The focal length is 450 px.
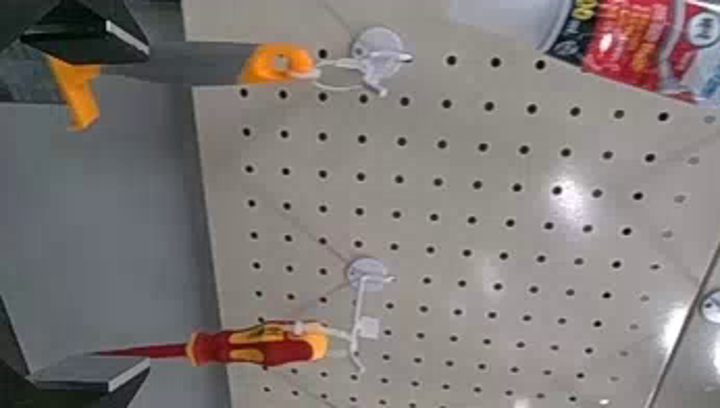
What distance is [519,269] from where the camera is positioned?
1.181 feet

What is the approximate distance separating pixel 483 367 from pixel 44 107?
0.442m

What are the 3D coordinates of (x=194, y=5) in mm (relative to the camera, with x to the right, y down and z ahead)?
(-112, -134, 306)

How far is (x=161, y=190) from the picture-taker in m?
0.400

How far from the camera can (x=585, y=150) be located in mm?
316

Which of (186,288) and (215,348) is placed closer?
(215,348)

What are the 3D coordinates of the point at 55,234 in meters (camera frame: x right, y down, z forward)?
(-0.294, 0.029, 0.433)

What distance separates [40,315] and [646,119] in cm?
59.3

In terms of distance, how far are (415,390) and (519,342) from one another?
0.358 feet

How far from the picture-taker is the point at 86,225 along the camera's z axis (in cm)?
42.4

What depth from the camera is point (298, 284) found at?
38.9 cm

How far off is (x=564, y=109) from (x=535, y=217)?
82 mm

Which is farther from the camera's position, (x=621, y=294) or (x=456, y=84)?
(x=621, y=294)

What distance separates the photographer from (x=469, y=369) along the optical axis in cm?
40.7

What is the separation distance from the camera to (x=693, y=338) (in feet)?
1.210

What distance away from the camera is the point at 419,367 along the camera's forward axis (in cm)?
41.3

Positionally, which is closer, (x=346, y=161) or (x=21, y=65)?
(x=21, y=65)
